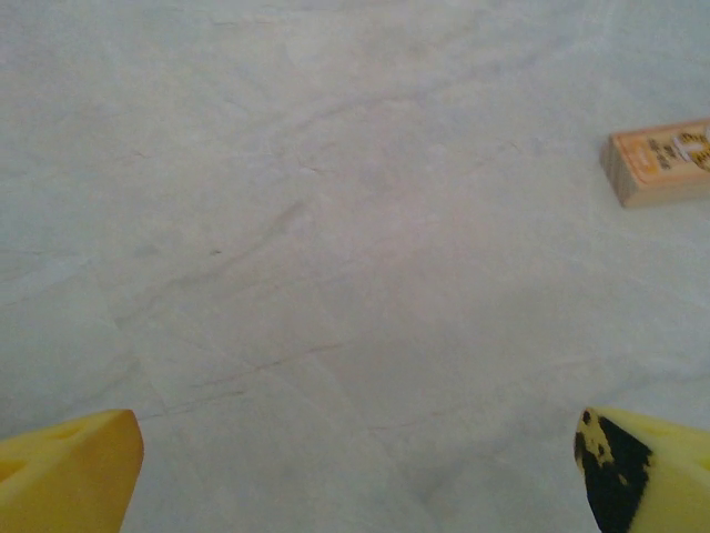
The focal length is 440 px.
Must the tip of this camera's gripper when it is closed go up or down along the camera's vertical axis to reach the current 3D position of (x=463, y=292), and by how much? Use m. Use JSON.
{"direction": "up", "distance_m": 0.025}

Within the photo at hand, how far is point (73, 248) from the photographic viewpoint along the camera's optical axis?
202mm

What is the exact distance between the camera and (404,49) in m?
0.242

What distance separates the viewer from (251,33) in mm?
264

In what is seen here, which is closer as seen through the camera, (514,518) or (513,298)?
(514,518)

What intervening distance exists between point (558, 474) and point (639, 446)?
2.98 inches

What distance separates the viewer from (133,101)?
0.811 feet

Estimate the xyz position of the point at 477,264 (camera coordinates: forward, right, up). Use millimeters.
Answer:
(176, 51, 1)

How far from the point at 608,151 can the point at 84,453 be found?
0.684 ft

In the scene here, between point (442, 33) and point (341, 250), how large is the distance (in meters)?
0.149

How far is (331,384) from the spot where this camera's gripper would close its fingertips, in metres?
0.068

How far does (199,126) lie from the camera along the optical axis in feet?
0.758

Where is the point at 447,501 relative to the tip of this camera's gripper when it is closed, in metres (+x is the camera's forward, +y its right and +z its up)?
(0.045, 0.030, -0.039)

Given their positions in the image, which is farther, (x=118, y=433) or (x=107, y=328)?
(x=107, y=328)

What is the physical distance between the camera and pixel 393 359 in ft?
0.529

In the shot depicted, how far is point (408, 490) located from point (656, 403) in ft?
0.288

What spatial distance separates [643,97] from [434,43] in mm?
109

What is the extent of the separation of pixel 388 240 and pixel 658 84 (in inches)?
6.13

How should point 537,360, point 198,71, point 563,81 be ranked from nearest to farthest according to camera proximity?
1. point 537,360
2. point 563,81
3. point 198,71

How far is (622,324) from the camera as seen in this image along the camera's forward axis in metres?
0.158

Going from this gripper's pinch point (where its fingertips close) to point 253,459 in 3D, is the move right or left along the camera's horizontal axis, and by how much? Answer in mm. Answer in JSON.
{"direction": "left", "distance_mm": 35}

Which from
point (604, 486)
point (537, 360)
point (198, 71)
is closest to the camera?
point (604, 486)

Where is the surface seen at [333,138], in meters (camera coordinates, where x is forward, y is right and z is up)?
(0.217, -0.008, 0.064)

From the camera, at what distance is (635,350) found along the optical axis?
6.04 inches

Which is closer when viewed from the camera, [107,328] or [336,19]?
[107,328]

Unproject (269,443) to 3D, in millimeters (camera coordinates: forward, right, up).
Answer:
(152, -28, -61)

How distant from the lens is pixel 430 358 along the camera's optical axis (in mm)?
160
